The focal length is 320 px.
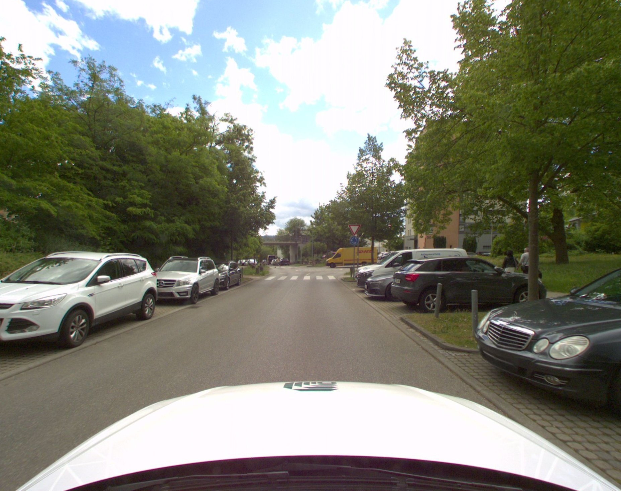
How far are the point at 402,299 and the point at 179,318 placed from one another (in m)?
6.14

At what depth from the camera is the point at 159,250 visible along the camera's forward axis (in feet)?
59.0

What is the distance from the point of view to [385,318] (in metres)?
8.22

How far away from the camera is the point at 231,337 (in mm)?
6490

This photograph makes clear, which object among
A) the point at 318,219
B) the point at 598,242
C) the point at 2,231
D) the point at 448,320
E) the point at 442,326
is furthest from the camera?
the point at 318,219

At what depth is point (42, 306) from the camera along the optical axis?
527 centimetres

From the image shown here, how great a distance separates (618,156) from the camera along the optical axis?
543 centimetres

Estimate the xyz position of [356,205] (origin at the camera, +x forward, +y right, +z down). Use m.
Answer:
(23.97, 3.34, -2.88)

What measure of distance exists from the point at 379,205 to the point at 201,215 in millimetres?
12133

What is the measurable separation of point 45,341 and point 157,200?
44.1 feet

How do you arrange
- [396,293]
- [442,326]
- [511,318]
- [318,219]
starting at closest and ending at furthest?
[511,318] < [442,326] < [396,293] < [318,219]

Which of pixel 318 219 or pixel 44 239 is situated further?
pixel 318 219

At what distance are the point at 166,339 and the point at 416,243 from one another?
220ft

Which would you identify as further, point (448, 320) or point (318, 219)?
point (318, 219)

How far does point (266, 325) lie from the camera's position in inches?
299

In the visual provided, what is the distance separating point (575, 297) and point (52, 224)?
60.0 feet

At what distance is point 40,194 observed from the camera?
488 inches

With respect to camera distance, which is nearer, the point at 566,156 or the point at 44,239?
the point at 566,156

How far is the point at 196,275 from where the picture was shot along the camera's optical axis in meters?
11.8

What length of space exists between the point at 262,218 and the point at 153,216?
643 cm

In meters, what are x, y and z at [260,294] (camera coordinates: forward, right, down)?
(14.34, -2.26, 2.19)

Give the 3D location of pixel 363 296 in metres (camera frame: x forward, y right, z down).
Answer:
(12.65, 2.04, 2.00)

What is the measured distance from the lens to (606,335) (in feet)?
9.74
